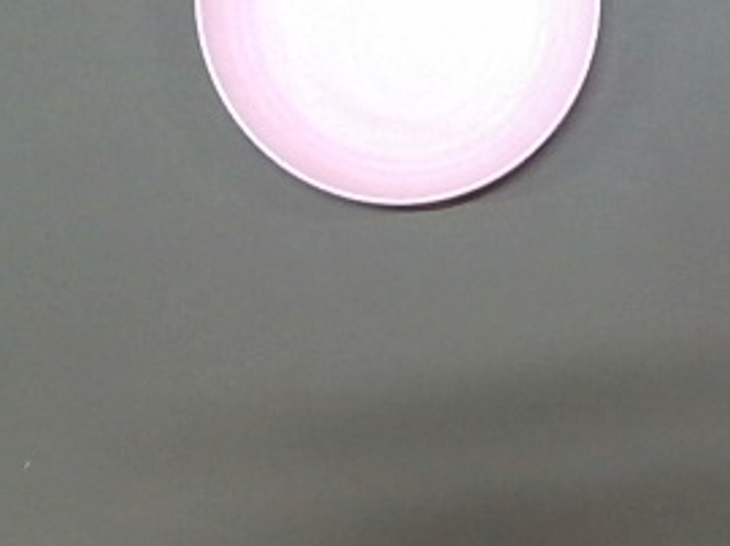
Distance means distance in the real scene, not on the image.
The spot at pixel (533, 536) and the spot at pixel (425, 309): distance? Use a full sentence.
Answer:
As the crow flies, the spot at pixel (533, 536) to the spot at pixel (425, 309) is 135mm.
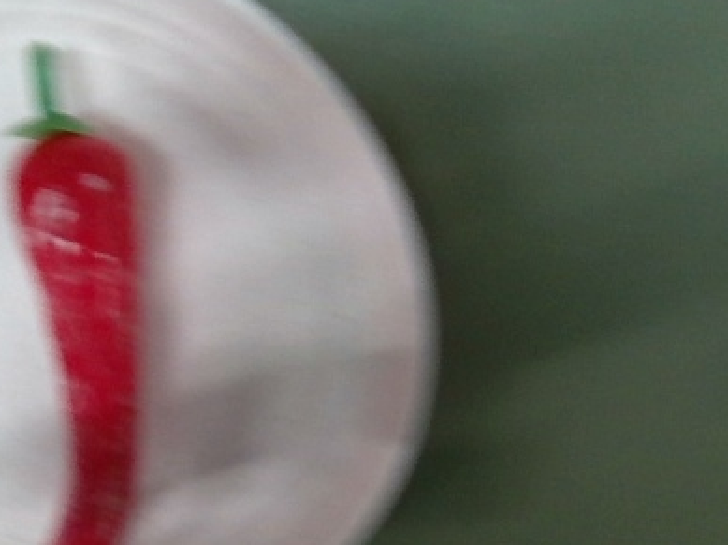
The spot at pixel (472, 171) and the spot at pixel (554, 354): distance? Use a full sentence.
Answer:
As the crow flies, the spot at pixel (472, 171) to the spot at pixel (554, 354) is 57mm.
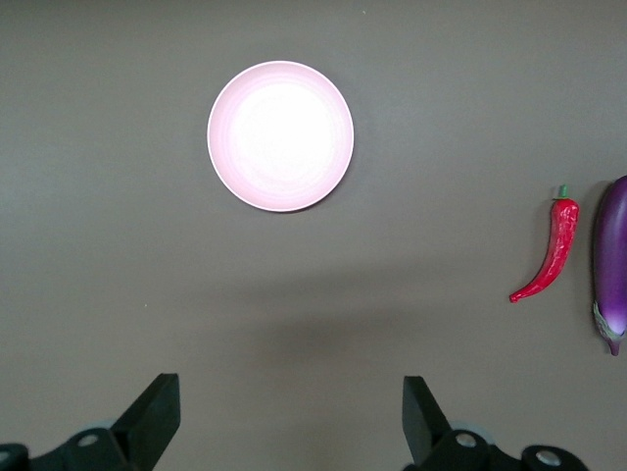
The spot at pixel (379, 35) and the spot at pixel (612, 327): distance? Use a full sentence.
Answer:
As the crow flies, the spot at pixel (379, 35) to the spot at pixel (612, 327) is 514mm.
